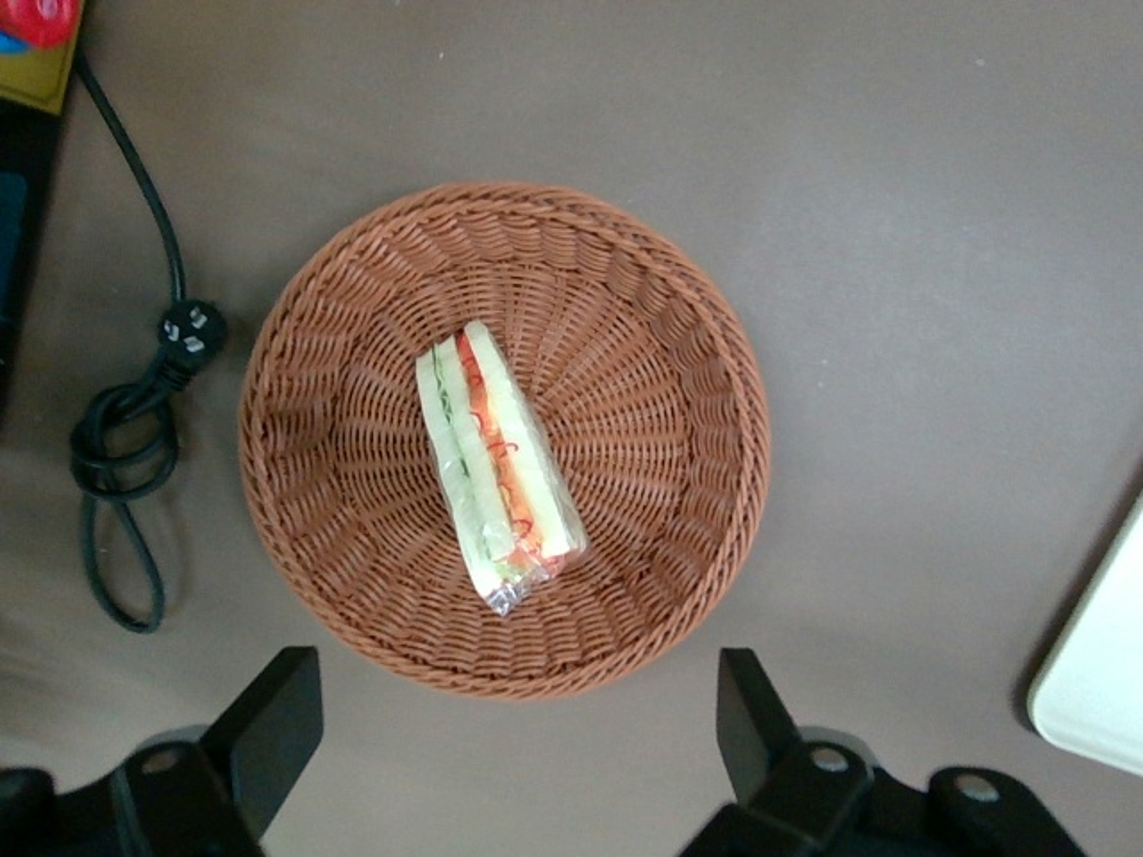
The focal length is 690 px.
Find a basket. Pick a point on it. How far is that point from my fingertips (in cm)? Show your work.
Where the fingertips would meet: at (525, 659), depth: about 16.3 cm
Basket: at (629, 352), depth: about 40.5 cm
Ahead = object depth - fingertip depth = 40.5 - 16.3 = 24.2 cm
Right of the fingertips: about 4.3 cm
Down from the fingertips: about -10.2 cm
Straight-line distance = sqrt(ahead^2 + right^2 + down^2) = sqrt(24.2^2 + 4.3^2 + (-10.2)^2) = 26.6 cm
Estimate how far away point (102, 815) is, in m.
0.098
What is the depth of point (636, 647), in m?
0.401
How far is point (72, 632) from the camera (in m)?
0.470
